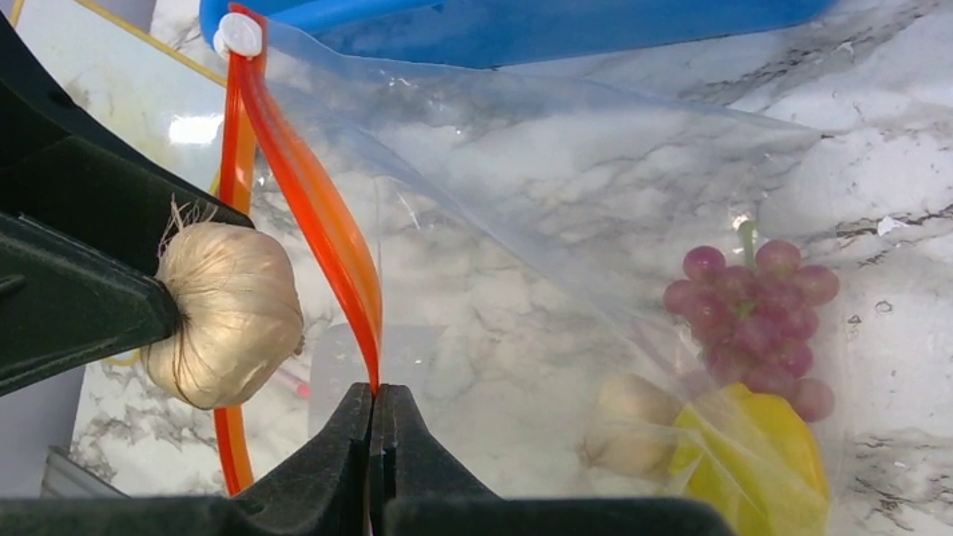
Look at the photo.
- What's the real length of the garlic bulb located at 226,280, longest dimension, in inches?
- Roughly 1.9 inches.
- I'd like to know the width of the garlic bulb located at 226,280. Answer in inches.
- My estimate is 1.2 inches.
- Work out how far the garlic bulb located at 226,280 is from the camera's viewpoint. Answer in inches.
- It's about 5.6 inches away.
